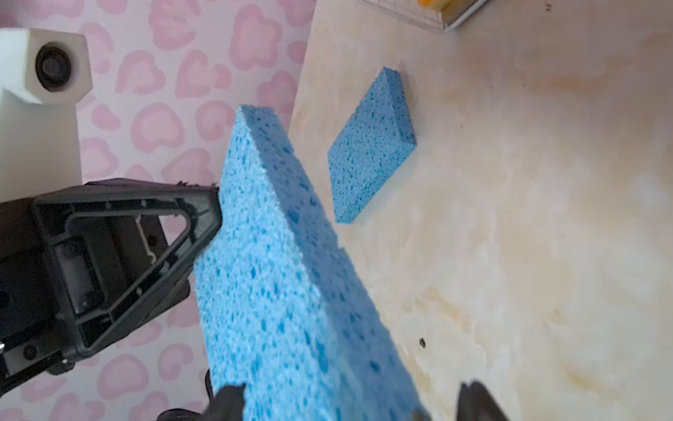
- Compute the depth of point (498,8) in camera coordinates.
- 29.3 cm.
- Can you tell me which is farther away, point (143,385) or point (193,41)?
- Point (143,385).
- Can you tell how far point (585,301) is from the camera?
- 22.7 cm.
